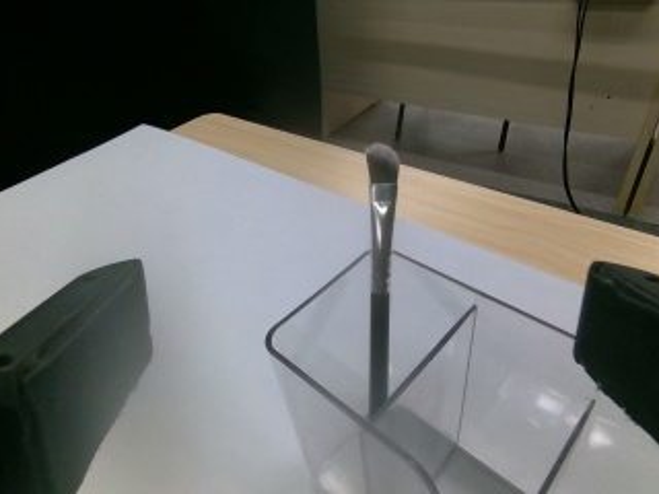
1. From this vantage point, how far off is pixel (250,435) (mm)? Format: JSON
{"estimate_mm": 226}
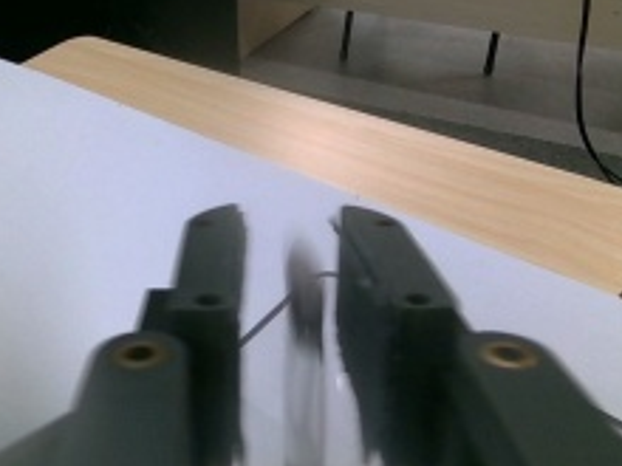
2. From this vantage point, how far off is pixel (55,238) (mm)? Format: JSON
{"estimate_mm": 327}
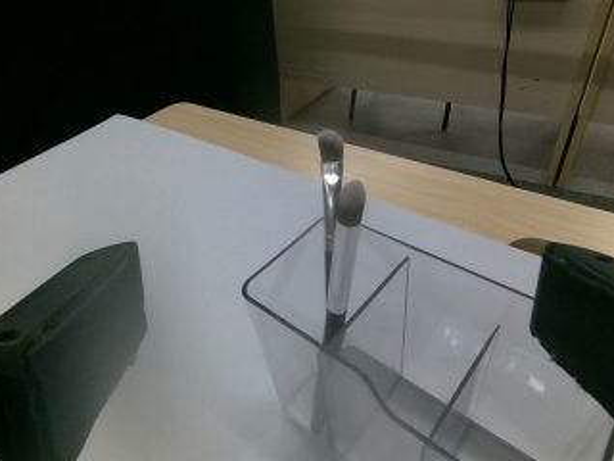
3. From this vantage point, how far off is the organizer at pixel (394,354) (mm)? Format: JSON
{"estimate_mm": 207}
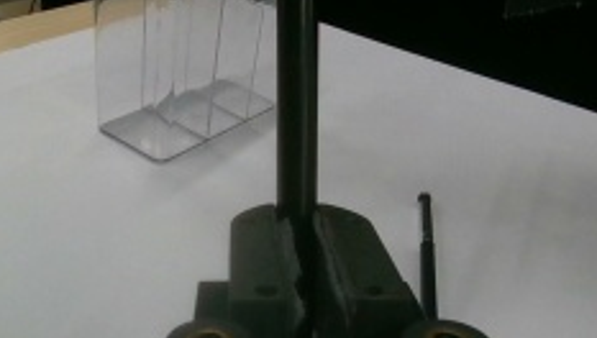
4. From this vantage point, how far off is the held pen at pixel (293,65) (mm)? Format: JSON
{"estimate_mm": 89}
